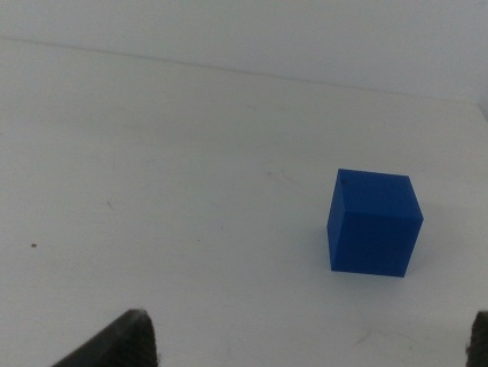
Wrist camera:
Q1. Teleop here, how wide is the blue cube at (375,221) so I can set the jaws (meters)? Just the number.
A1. 0.065

